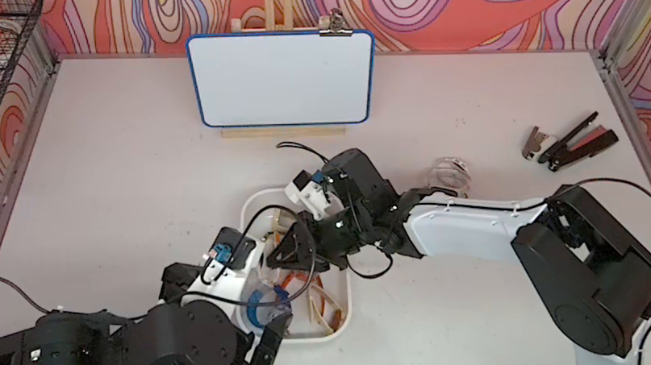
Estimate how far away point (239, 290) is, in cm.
55.6
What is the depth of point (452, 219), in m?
0.640
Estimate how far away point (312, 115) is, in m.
1.049
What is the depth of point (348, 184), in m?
0.755
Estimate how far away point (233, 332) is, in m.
0.480
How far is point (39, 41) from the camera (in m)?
1.206
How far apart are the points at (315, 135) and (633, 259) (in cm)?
60.2
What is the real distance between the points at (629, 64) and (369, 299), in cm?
75.3
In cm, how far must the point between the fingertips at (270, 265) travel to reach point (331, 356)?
15.5
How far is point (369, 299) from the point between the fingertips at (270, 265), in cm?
16.7
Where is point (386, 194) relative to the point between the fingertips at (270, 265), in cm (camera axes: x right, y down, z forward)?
15.6, -12.0, -10.9
